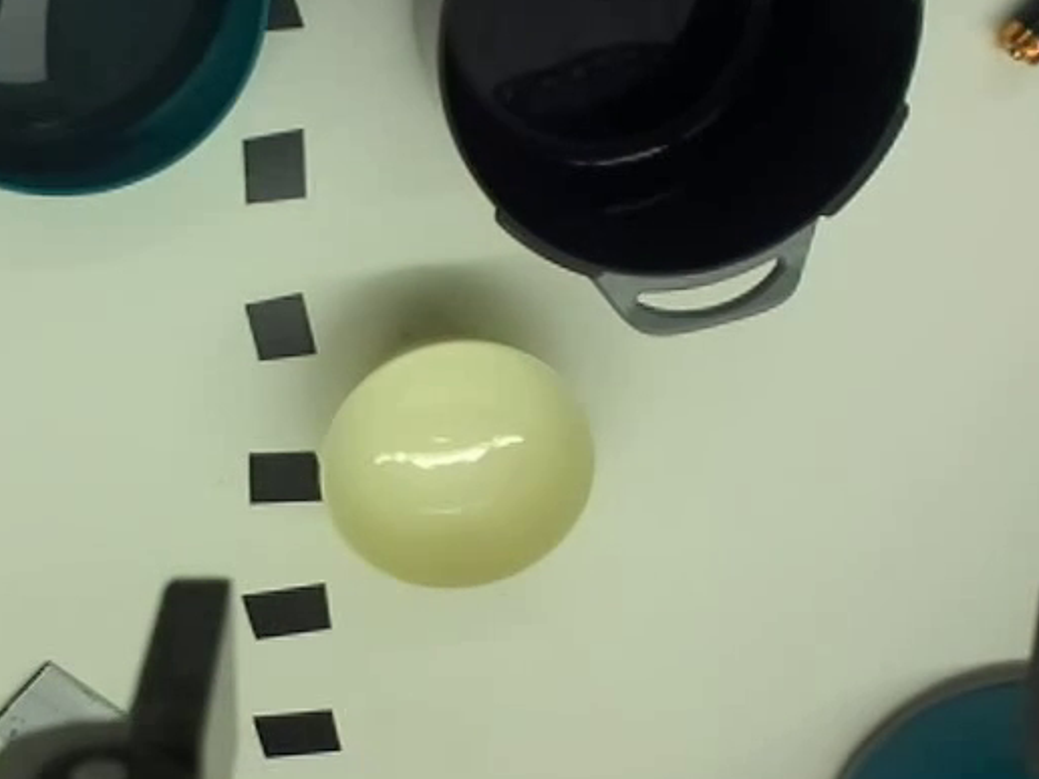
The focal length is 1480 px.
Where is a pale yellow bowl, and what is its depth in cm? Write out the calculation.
Location: (462, 431)
Edge pixels: (321, 464), (592, 464)
Apparent span = 592 − 321 = 271 px
Physical span ≈ 8.2 cm
Distance from the camera = focal length × physical span / apparent span = 1480 × 8.2 / 271 = 44.8 cm
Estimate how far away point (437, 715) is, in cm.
51.7
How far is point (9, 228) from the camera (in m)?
0.433
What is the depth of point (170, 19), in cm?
39.3
